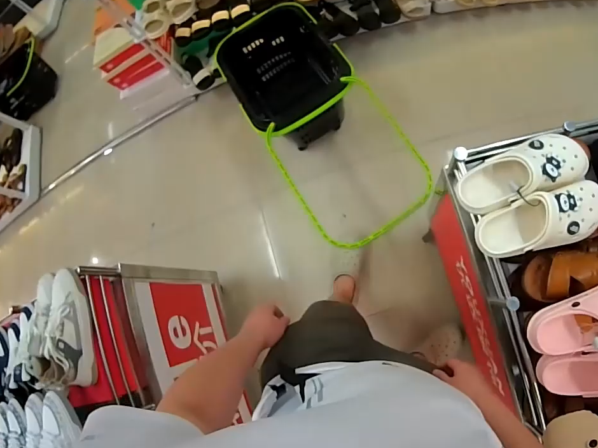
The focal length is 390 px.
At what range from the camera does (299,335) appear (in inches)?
27.84

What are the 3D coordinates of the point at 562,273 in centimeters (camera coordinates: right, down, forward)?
(45.2, 8.0, 56.0)

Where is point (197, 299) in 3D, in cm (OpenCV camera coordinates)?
(-37.1, 25.5, 134.6)

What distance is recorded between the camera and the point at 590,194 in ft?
1.726

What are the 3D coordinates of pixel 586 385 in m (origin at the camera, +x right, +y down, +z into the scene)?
(0.481, 0.276, 0.489)

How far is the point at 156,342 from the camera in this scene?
101.2 cm

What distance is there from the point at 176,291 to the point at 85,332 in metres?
0.423

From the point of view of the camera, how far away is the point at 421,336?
1.384m

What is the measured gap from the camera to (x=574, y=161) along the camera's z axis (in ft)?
1.773

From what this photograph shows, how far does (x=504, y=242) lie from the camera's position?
1.963 feet

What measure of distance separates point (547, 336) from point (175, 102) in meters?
1.957

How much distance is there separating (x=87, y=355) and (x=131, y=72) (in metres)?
1.306

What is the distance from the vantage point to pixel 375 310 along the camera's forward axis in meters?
1.475

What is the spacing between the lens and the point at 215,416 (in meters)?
0.439

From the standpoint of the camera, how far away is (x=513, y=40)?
62.17 inches
